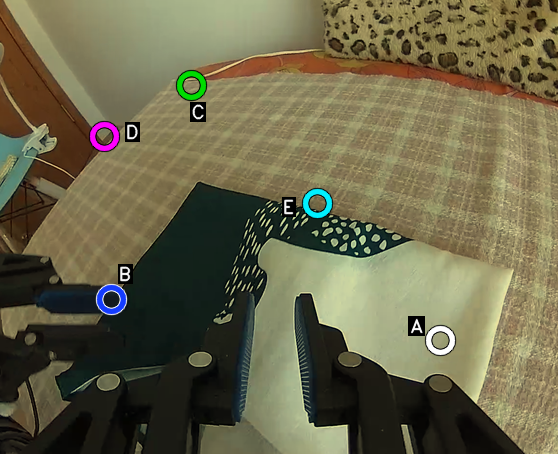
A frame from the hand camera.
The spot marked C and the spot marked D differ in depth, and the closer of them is the spot marked C.
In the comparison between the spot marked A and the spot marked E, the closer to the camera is the spot marked A.
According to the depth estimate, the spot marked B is 15 cm from the camera.
